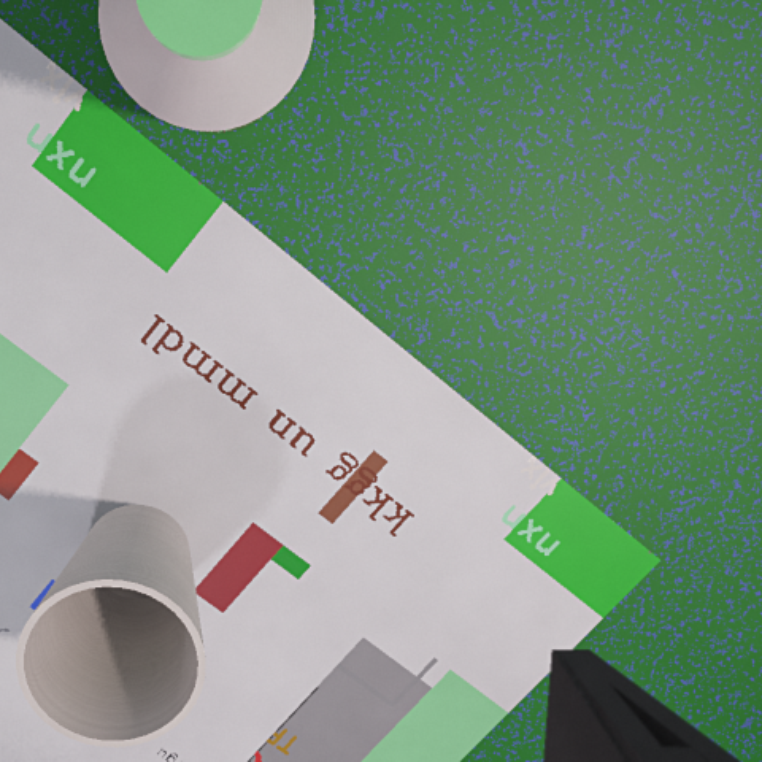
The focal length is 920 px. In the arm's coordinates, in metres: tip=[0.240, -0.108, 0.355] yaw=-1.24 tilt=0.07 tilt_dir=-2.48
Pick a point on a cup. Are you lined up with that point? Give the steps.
Cup: at (118, 637)
Going straight down, the gripper lands at: (219, 298)
Error right in the image ≈ -0.046 m
Error up in the image ≈ -0.153 m
Image right, in the arm's axes = (cos(yaw), sin(yaw)) = (cos(-1.24), sin(-1.24)) = (0.325, -0.946)
Image up, in the arm's axes = (-sin(yaw), cos(yaw)) = (0.946, 0.325)
Move = error right × image right + error up × image up = -0.046 × (0.325, -0.946) + (-0.153) × (0.946, 0.325) = (-0.160, -0.006) m
New position = tip + move = (0.240, -0.108) + (-0.160, -0.006) = (0.080, -0.114) m
Length of the move = √((-0.160)² + (-0.006)²) = 0.160 m
Lined up (within 0.02 m)? 0.160 ≥ 0.02, so no
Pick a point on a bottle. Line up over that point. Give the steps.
Bottle: at (207, 37)
Going straight down, the gripper lands at: (219, 298)
Error right in the image ≈ 0.001 m
Error up in the image ≈ 0.095 m
Image right, in the arm's axes = (cos(yaw), sin(yaw)) = (cos(-1.24), sin(-1.24)) = (0.325, -0.946)
Image up, in the arm's axes = (-sin(yaw), cos(yaw)) = (0.946, 0.325)
Move = error right × image right + error up × image up = 0.001 × (0.325, -0.946) + 0.095 × (0.946, 0.325) = (0.090, 0.030) m
New position = tip + move = (0.240, -0.108) + (0.090, 0.030) = (0.330, -0.078) m
Length of the move = √(0.090² + 0.030²) = 0.095 m
Already lined up (within 0.02 m)? 0.095 ≥ 0.02, so no
